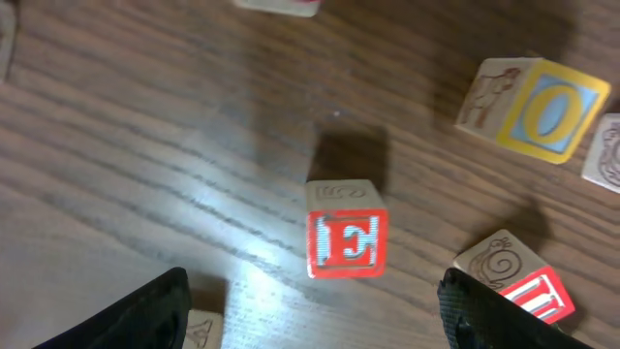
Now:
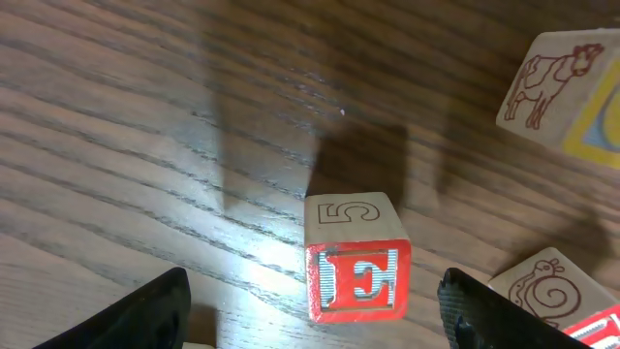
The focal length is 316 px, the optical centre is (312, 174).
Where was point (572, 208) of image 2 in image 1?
[518, 197]
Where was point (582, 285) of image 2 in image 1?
[523, 255]
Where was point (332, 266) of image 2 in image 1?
[327, 230]
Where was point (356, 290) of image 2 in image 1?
[345, 251]
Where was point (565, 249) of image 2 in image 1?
[515, 231]
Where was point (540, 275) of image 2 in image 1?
[493, 250]
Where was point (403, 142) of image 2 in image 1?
[384, 140]
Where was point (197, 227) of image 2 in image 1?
[215, 206]
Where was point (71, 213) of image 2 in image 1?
[111, 192]
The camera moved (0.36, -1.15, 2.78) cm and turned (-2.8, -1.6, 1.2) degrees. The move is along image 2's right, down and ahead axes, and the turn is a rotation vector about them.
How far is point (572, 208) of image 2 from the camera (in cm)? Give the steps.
Match in image 1: (518, 197)
Lens distortion: small
Corrected for the turn = (518, 197) rotated by (2.8, 1.6, -1.2) degrees = (531, 177)
Shift in x = 531 − 572 = -41 px
Pixels from centre = 531 − 312 = 219 px
Depth = (focal length × move right − pixels from centre × move ahead) ÷ shift = (316 × 0.36 − 219 × 2.78) ÷ (-41) = (113.76 − 608.82) ÷ (-41) = -495.06 ÷ (-41) = 12.1 cm
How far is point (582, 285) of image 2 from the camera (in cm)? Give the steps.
Match in image 1: (523, 255)
Lens distortion: small
Corrected for the turn = (523, 255) rotated by (2.8, 1.6, -1.2) degrees = (535, 236)
Shift in y = 236 − 285 = -49 px
Pixels from centre = 236 − 174 = 62 px
Depth = (focal length × move down − pixels from centre × move ahead) ÷ shift = (316 × (-1.15) − 62 × 2.78) ÷ (-49) = (-363.4 − 172.36) ÷ (-49) = -535.76 ÷ (-49) = 10.9 cm
